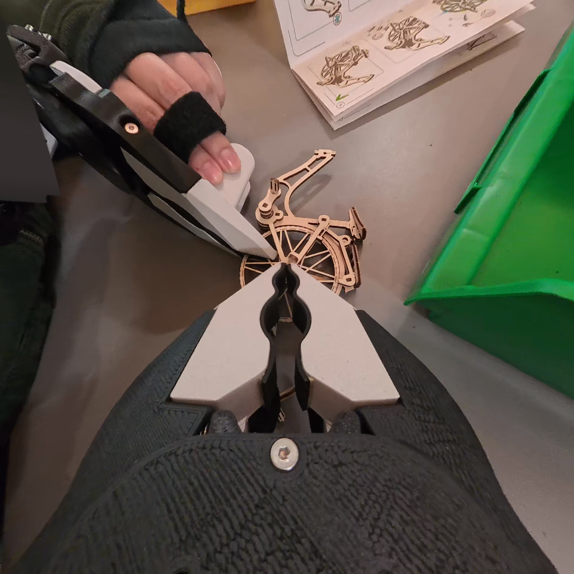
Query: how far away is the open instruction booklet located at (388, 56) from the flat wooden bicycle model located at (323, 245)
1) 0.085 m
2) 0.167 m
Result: 2
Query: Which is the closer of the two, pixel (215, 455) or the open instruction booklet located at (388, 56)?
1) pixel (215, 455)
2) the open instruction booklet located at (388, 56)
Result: 1
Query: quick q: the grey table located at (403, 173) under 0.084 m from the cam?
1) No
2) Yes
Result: 1
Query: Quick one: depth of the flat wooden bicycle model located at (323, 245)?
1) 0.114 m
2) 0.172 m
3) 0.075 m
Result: 2
